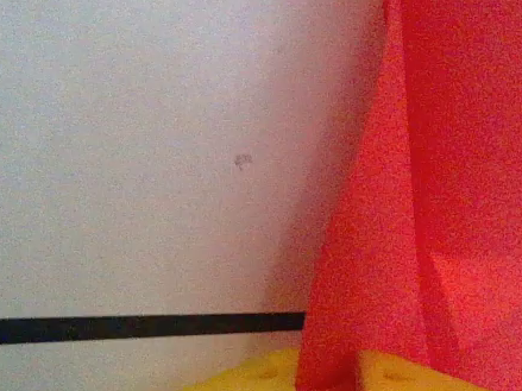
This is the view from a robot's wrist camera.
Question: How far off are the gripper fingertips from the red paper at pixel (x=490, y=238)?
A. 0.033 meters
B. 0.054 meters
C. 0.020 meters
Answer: B

